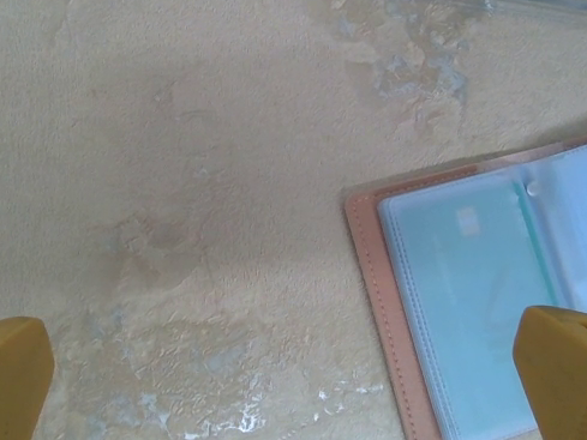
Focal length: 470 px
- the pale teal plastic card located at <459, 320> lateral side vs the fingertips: right
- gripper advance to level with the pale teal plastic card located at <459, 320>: 6.6 centimetres
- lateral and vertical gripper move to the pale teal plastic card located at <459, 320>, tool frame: right by 7.1 centimetres; down by 6.3 centimetres
